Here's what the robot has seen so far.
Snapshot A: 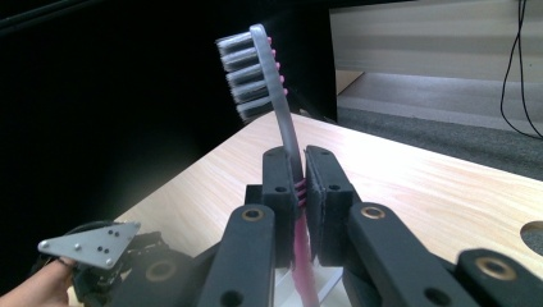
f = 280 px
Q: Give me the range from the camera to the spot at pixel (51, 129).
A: 985 mm
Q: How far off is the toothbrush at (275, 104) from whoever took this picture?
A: 92 mm
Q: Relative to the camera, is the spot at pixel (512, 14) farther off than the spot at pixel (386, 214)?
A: yes
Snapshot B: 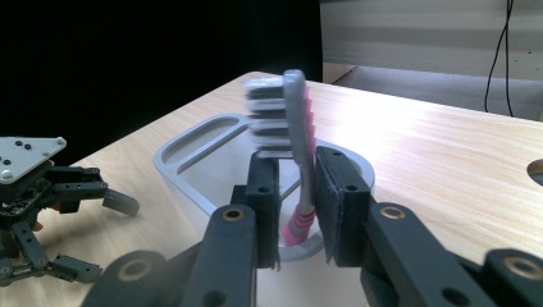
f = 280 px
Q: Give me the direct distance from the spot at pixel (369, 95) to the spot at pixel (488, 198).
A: 239 mm
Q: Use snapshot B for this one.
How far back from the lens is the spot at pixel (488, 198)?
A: 243 mm
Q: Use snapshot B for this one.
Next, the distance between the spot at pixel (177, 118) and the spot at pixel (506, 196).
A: 489 mm
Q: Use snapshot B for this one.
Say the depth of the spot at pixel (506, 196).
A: 241 mm
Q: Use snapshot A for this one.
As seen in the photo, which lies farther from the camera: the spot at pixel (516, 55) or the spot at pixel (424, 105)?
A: the spot at pixel (424, 105)
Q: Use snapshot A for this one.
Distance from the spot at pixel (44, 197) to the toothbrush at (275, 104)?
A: 1277 mm
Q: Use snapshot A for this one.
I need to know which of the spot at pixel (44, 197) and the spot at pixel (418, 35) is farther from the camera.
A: the spot at pixel (418, 35)
